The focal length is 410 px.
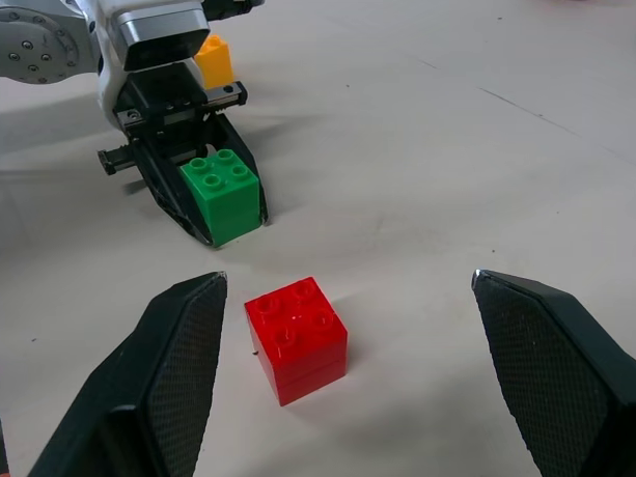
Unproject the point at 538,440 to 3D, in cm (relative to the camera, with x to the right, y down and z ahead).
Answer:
(4.1, 3.7, 7.5)

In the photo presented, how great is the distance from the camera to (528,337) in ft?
0.256

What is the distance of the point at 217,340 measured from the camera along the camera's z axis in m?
0.094

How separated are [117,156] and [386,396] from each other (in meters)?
0.197

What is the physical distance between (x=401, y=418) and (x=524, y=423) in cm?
8.8

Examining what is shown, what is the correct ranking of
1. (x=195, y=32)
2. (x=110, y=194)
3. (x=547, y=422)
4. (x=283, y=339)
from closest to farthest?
1. (x=547, y=422)
2. (x=283, y=339)
3. (x=195, y=32)
4. (x=110, y=194)

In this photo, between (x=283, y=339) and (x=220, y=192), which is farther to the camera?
(x=220, y=192)

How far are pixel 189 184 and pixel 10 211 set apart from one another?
0.435 feet

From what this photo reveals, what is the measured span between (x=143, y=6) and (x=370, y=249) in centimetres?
15.8

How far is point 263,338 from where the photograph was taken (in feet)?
0.484

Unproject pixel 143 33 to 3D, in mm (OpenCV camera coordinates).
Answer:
(-77, -91, 179)

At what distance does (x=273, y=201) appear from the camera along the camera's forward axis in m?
0.255

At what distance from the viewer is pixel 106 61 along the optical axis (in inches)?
8.29

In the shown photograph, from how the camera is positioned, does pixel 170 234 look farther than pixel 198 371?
Yes

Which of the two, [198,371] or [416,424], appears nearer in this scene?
[198,371]

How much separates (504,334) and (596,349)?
0.078 ft

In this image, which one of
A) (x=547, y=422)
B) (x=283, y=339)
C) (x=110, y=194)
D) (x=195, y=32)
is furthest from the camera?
(x=110, y=194)

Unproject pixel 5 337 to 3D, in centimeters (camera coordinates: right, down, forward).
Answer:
(-14.9, 4.7, 19.2)

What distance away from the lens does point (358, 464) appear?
151mm

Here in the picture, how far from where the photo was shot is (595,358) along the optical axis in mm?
63

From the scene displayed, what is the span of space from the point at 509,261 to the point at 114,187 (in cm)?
24.7

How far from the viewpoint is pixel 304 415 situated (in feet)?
0.541

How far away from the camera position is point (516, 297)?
0.082 m
